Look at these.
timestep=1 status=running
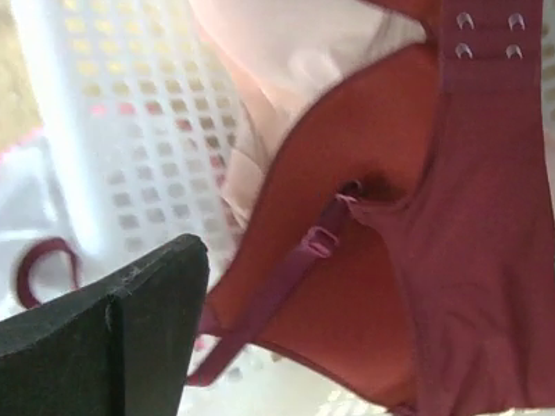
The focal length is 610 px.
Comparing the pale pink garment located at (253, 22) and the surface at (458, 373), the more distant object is the pale pink garment located at (253, 22).
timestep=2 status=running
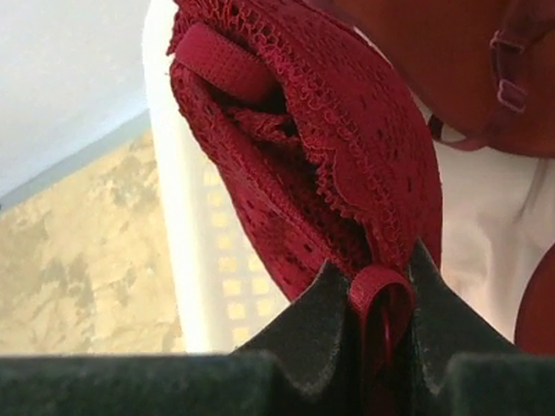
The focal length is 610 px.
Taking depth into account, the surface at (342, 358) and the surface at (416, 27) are 19.4 centimetres apart.
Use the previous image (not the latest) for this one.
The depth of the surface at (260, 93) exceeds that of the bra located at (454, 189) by 9.8 centimetres.
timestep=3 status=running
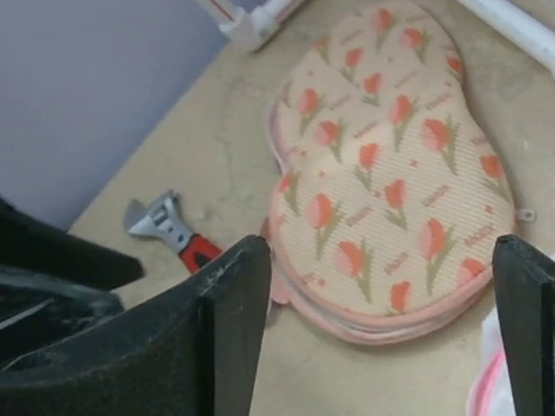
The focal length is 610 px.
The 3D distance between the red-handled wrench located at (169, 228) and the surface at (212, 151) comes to 9.3 centimetres.
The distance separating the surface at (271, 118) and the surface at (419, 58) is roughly 14.7 centimetres.
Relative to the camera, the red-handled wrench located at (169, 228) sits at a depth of 62.1 centimetres.
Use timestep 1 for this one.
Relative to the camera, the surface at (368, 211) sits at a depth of 23.6 centimetres.
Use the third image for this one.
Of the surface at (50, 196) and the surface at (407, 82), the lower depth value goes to the surface at (407, 82).
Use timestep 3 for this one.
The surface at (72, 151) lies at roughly 76.2 centimetres from the camera.
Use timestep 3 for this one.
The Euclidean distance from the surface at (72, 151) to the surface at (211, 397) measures 70.4 centimetres.
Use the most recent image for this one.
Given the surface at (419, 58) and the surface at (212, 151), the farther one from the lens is the surface at (212, 151).
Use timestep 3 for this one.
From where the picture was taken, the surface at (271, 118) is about 55.9 centimetres away.
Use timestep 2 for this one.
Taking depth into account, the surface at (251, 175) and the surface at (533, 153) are 16.4 centimetres apart.
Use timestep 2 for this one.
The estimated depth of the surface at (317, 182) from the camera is 11.3 centimetres.
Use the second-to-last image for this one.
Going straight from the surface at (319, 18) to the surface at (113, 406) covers 9.9 centimetres.
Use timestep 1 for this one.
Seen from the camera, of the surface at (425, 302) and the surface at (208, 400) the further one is the surface at (208, 400).
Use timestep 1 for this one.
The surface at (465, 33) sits 21.6 centimetres from the camera.
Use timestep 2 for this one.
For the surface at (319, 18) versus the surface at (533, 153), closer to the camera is the surface at (319, 18).
